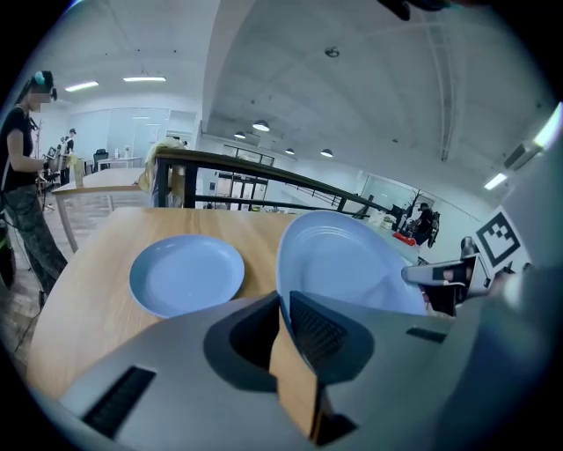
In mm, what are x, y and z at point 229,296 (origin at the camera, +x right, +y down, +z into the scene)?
(-101, 134, 228)

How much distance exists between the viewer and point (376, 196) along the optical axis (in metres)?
4.83

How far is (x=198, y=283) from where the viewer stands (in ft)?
0.79

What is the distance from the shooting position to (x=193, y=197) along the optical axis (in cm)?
63.1

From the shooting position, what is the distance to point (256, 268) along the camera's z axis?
0.34 metres

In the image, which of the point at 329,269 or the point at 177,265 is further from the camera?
the point at 177,265

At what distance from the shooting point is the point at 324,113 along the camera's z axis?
135.03 inches

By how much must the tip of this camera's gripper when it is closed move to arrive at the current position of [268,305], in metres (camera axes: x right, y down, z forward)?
(-0.017, 0.002, -0.025)

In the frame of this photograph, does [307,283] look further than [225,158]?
No

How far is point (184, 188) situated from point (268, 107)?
503.2cm

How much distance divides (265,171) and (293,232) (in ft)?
2.22

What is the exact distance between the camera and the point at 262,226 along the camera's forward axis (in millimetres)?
584

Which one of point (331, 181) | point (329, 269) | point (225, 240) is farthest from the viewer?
point (331, 181)

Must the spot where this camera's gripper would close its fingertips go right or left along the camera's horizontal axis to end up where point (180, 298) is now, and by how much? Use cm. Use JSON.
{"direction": "left", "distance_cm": 19.8}

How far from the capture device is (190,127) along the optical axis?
10.473 ft

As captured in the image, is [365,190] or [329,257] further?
[365,190]

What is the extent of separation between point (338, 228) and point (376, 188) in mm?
6342

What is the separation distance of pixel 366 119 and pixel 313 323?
5.09 meters

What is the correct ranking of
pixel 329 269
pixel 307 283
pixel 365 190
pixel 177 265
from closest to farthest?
pixel 307 283 → pixel 329 269 → pixel 177 265 → pixel 365 190

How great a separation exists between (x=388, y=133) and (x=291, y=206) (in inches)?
192.96

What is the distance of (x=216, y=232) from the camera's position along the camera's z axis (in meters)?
0.44

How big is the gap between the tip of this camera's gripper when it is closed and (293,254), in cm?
5.0

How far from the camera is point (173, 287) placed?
0.21 m

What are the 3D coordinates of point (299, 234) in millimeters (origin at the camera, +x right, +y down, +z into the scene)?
(24, 11, 172)

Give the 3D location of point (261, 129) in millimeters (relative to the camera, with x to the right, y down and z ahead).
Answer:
(-598, -2954, 3458)

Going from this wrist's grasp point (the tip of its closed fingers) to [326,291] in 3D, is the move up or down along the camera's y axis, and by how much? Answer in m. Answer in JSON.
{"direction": "down", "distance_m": 0.027}

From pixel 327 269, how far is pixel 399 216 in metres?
2.88
